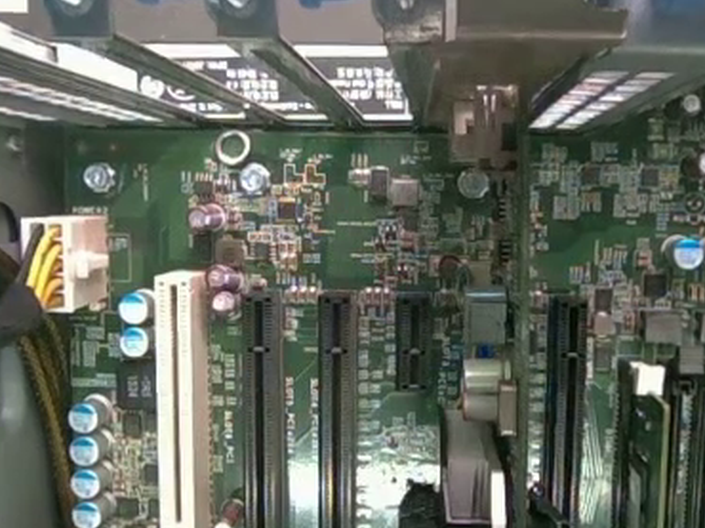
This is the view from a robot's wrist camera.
* **estimated depth of the spot at [380, 412]:** 0.21 metres
* **the spot at [96, 464] depth value:** 0.21 metres
* **estimated depth of the spot at [574, 262]:** 0.20 metres
* **depth reading for the spot at [94, 0]:** 0.09 metres
* **camera-to-spot at [650, 71] distance:** 0.10 metres
* **distance from the spot at [94, 0] to the spot at [380, 412]:** 0.14 metres
* **viewer distance to the spot at [322, 328]:** 0.20 metres
* **est. distance the spot at [96, 464] to the spot at [322, 328]:** 0.07 metres
